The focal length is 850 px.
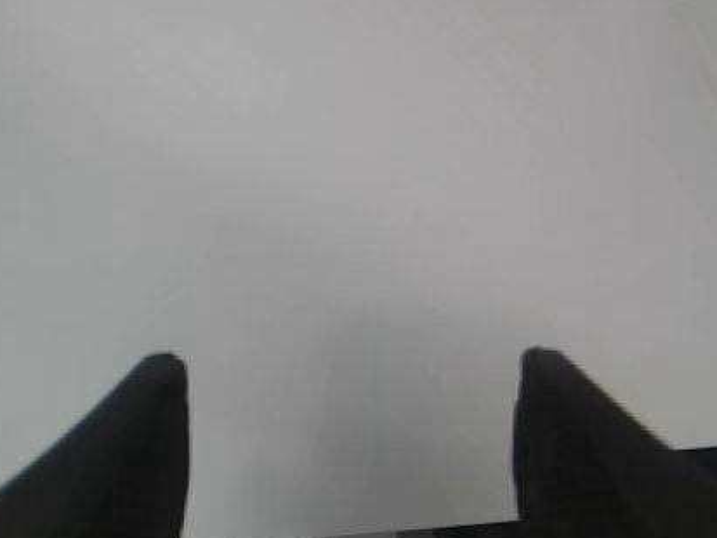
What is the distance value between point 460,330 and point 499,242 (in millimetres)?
41

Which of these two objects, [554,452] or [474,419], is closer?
[554,452]

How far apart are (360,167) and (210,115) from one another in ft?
0.213

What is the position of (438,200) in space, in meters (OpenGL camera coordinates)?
(0.033, 0.029, -0.357)

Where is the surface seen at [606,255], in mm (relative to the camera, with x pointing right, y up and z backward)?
(105, 6, -368)

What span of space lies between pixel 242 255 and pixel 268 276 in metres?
0.014

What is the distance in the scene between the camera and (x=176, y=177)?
1.130 ft

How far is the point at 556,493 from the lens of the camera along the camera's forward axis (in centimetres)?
10.5

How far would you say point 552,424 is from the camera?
105 millimetres

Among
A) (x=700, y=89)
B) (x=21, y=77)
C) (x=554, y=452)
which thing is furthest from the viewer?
(x=700, y=89)

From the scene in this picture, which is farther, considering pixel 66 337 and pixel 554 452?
pixel 66 337

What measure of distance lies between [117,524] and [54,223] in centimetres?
27.6

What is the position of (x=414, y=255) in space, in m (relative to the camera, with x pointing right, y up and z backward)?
(0.023, 0.006, -0.359)

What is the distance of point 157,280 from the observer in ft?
1.149

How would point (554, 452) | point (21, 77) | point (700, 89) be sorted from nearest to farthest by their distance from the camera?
point (554, 452), point (21, 77), point (700, 89)

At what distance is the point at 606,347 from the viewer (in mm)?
374

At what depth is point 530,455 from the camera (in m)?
0.114

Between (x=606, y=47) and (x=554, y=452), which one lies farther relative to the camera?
(x=606, y=47)

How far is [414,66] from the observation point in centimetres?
34.6

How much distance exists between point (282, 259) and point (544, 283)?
112mm

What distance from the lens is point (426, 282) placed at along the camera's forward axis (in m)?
0.362

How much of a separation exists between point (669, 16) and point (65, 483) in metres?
0.336

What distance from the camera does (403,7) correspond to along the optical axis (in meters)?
0.342
